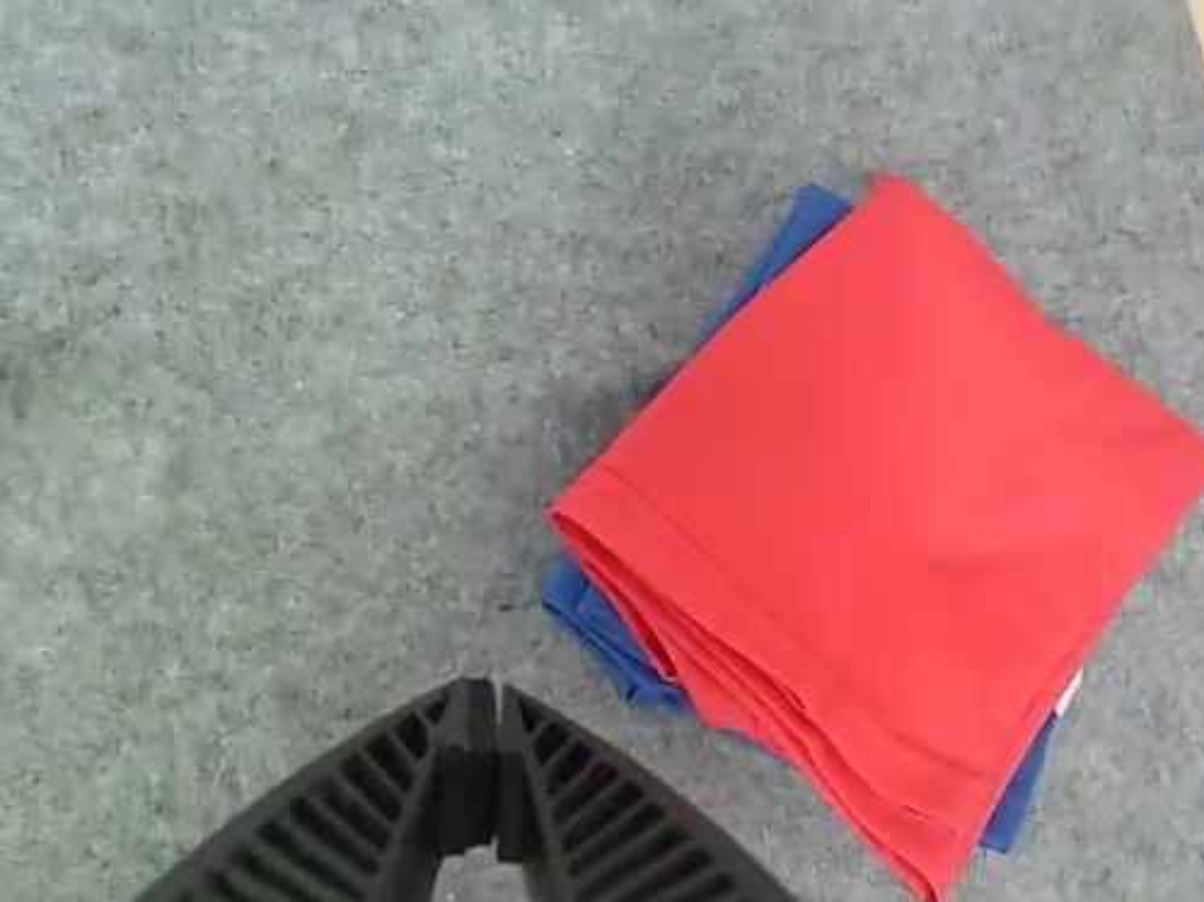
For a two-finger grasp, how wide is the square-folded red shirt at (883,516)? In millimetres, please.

143 mm

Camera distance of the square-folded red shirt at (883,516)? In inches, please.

12.3 in

